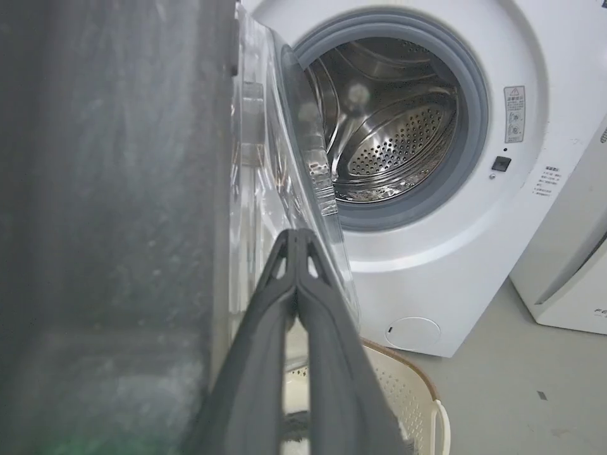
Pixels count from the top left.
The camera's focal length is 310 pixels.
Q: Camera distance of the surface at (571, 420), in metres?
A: Looks like 0.644 metres.
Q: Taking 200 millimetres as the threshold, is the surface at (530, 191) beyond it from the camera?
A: yes
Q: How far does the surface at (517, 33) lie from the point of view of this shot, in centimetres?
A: The camera is 37.1 centimetres from the surface at (517, 33).
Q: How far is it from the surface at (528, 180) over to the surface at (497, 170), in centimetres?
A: The distance is about 4.5 centimetres.
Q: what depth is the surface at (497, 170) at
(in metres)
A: Close to 0.475 metres.
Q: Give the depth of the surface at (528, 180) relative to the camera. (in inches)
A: It's roughly 18.0 inches from the lens.
